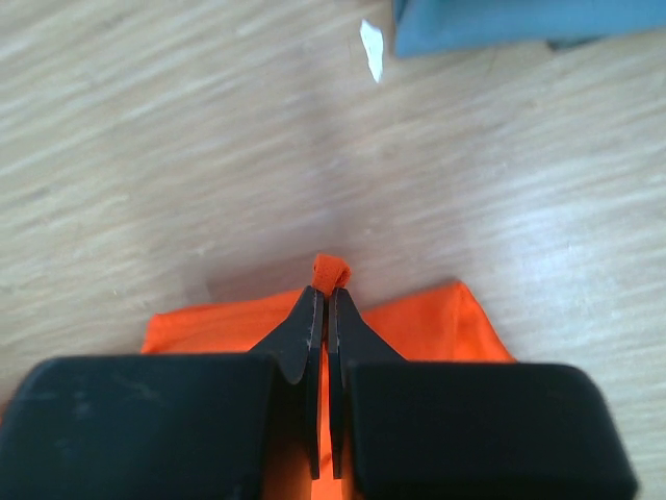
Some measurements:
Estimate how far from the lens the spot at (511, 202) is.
Around 20.9 centimeters.

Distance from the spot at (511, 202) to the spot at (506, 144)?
Around 3.0 centimeters.

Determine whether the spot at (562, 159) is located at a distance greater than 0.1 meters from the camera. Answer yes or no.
yes

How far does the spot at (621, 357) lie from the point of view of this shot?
Depth: 21.2 centimeters.

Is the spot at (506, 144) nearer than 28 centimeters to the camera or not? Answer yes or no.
yes

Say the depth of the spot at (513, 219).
It's about 21.1 centimeters away.

